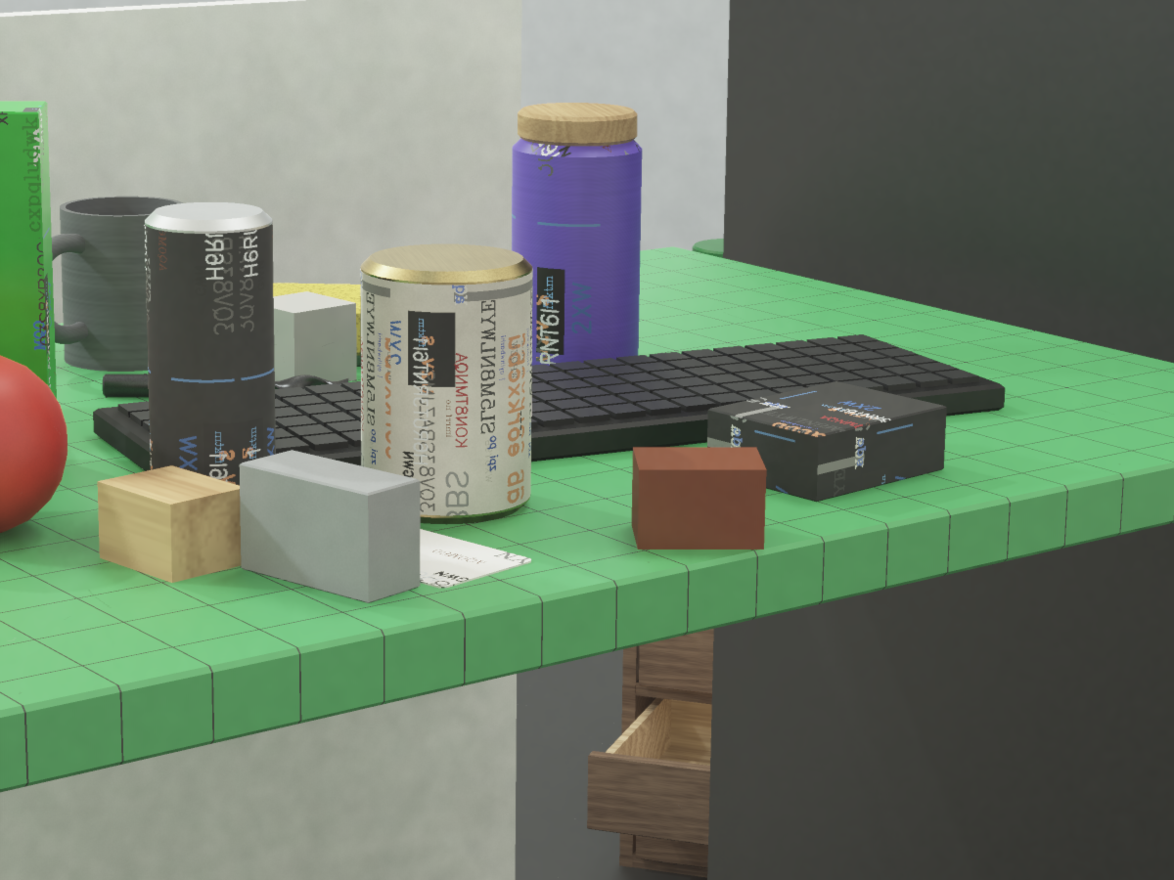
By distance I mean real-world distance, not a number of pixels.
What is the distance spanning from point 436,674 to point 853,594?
0.219 metres

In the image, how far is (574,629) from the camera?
1.139m

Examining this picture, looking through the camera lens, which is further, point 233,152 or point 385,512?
point 233,152

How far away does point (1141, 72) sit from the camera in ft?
5.317

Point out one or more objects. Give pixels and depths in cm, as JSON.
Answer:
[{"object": "can", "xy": [449, 376], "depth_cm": 120.6}, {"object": "box", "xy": [834, 438], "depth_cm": 126.9}]

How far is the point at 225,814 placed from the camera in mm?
1991

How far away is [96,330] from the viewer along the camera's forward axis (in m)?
1.502

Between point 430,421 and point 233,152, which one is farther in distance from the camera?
point 233,152

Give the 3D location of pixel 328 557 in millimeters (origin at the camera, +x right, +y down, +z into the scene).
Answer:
(-101, 46, 1123)

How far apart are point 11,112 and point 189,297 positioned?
14.0 cm

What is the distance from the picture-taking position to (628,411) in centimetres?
136.1

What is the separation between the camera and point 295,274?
1.937 meters

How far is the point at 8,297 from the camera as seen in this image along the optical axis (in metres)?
1.267

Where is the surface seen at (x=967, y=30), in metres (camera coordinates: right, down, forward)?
(0.229, -0.247, 1.725)

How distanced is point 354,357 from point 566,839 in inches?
56.95

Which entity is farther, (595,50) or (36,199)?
(595,50)

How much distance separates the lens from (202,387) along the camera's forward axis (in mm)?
1187

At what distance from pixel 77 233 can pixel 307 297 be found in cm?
12.4
